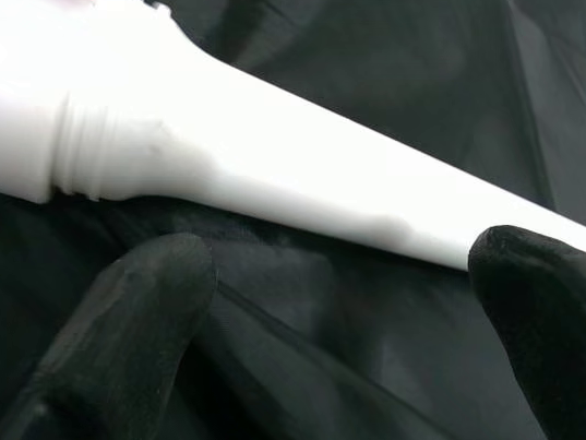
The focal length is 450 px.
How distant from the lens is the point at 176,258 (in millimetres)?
82

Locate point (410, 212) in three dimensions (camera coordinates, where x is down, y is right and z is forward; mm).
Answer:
(-2, 37, 137)

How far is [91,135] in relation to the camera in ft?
0.322

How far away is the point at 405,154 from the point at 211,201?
0.212 feet

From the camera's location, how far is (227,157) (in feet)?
0.361

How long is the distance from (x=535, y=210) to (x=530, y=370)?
10.1 centimetres

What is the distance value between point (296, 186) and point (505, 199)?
80mm

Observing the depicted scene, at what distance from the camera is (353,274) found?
0.476ft

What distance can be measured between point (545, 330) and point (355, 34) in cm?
17.1

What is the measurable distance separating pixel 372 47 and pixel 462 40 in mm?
85

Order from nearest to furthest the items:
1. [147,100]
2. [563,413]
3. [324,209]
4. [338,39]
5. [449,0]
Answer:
1. [563,413]
2. [147,100]
3. [324,209]
4. [338,39]
5. [449,0]

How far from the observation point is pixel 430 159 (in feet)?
0.476

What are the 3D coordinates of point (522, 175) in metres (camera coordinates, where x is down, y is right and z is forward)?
(-0.023, 0.119, 0.225)

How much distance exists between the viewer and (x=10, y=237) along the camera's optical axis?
4.01 inches

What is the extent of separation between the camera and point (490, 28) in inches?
11.44

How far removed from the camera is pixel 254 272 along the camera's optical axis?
129mm

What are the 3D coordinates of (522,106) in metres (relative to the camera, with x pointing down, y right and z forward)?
(-0.068, 0.137, 0.260)

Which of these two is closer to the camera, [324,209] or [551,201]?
[324,209]

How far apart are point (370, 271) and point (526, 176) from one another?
12.9 cm

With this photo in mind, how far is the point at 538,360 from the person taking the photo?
0.244 feet

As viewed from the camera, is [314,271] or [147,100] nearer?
[147,100]

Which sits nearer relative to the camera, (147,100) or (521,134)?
(147,100)

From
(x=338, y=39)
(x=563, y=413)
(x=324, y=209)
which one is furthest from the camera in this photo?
(x=338, y=39)
